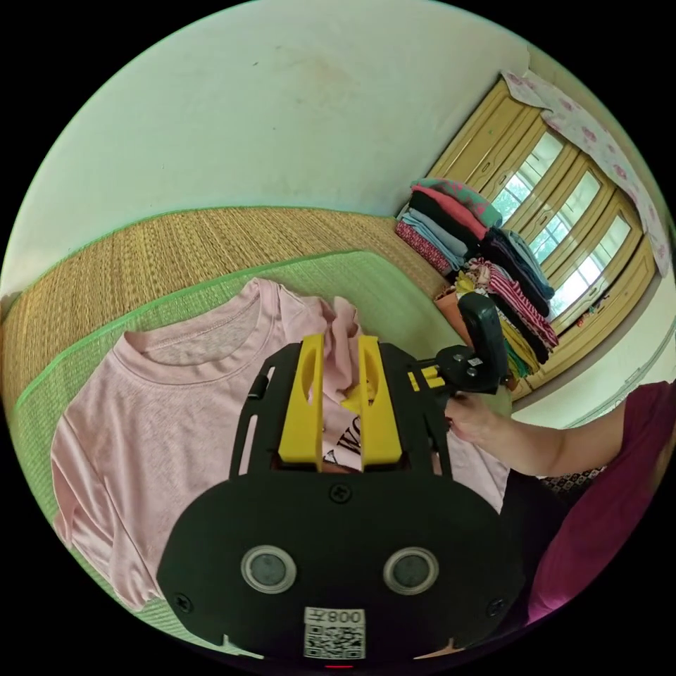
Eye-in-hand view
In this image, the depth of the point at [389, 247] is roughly 91 cm.
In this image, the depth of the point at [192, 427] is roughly 21 cm.
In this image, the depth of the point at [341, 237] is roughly 74 cm.
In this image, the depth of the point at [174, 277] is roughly 32 cm.
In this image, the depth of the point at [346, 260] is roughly 63 cm.
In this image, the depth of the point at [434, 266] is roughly 107 cm.
